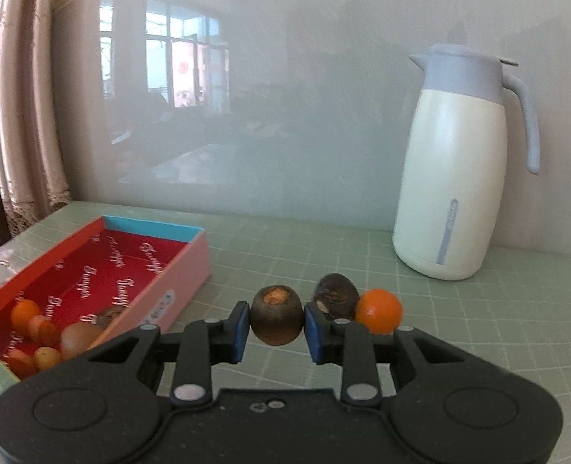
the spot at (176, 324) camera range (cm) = 27
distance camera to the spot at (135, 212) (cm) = 52
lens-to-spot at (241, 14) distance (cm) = 37
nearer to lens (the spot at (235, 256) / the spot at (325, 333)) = spot at (325, 333)
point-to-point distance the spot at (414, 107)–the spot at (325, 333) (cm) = 39
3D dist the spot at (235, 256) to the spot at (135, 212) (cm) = 27
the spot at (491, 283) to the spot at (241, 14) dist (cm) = 54
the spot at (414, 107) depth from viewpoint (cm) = 37
